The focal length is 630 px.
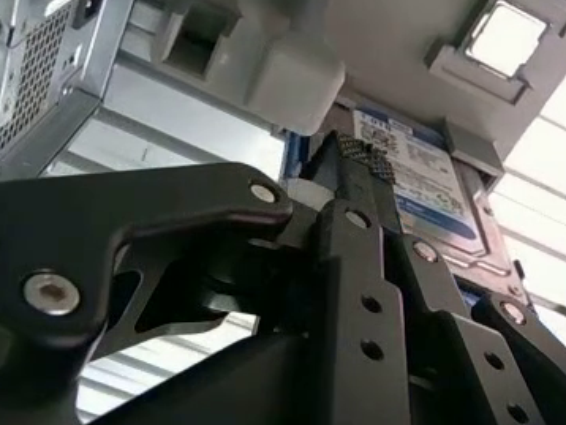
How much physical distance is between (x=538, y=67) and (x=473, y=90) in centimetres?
3.8

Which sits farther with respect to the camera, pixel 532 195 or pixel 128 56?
pixel 532 195

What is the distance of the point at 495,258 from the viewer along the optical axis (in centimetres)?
26.7

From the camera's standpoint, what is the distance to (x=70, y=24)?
0.985 ft

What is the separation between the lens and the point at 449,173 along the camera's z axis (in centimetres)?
32.1

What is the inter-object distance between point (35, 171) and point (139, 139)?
0.354 feet

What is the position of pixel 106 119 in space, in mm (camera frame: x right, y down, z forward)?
(-108, -58, 392)

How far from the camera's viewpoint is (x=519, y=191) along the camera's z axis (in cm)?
39.7

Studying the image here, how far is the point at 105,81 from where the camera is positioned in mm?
369

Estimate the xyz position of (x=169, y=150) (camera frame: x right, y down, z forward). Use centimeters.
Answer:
(-7.1, -3.9, 40.1)

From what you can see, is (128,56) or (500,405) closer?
(500,405)

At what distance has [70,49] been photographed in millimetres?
322

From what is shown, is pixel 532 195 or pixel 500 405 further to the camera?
pixel 532 195

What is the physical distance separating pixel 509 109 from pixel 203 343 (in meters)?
0.279

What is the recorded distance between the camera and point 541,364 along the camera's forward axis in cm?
10.5

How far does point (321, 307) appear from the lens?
3.60 inches

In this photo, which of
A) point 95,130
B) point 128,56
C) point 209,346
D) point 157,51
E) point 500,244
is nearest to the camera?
point 500,244

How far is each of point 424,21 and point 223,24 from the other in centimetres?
10.8

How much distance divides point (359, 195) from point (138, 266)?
5.9 centimetres

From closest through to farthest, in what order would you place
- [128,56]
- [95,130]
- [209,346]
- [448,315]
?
[448,315] → [128,56] → [95,130] → [209,346]

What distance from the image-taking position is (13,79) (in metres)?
0.204

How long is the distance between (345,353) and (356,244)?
0.111 feet

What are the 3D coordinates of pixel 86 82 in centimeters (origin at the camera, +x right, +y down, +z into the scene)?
(-11.4, -7.5, 36.8)
